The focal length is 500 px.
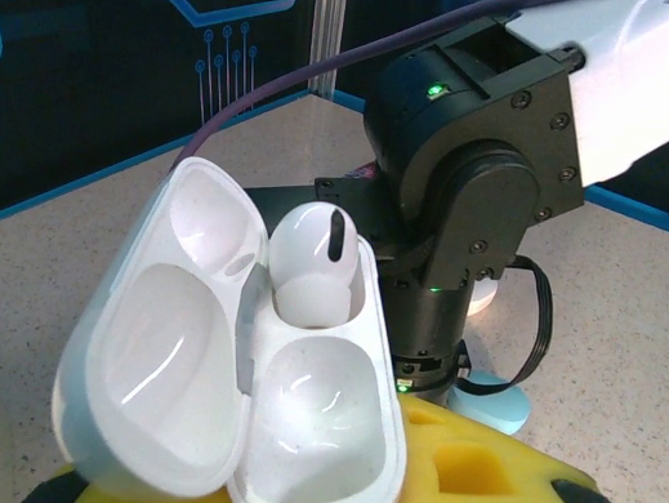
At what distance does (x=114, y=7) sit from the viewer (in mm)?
560

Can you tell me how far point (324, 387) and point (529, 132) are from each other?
12.9cm

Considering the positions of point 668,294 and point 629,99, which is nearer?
point 629,99

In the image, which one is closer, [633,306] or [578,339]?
[578,339]

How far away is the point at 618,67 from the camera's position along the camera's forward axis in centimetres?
16.1

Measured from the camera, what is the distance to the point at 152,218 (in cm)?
7.1

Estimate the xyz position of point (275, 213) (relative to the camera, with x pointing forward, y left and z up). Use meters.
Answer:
(0.204, 0.024, 0.016)

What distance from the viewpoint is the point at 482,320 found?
0.49 metres

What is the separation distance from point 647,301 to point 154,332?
600 millimetres

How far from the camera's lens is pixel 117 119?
632 mm

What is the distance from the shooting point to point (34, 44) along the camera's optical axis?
505mm

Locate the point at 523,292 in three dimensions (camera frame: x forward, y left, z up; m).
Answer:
(0.530, -0.197, -0.042)

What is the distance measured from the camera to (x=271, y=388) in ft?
0.23

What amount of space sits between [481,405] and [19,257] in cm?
44.3

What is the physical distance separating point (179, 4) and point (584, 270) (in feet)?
1.94

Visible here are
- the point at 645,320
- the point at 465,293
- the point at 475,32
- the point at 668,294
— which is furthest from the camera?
the point at 668,294

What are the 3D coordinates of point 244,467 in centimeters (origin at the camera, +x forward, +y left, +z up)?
(6.2, 1.1, -2.7)

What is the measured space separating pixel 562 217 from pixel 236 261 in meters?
0.66

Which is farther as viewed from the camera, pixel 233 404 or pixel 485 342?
pixel 485 342

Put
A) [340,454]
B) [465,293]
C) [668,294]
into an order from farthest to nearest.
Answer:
[668,294] > [465,293] > [340,454]

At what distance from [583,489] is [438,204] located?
11.6 cm

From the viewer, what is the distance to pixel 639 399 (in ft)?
1.43

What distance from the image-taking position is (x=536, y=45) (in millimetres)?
173
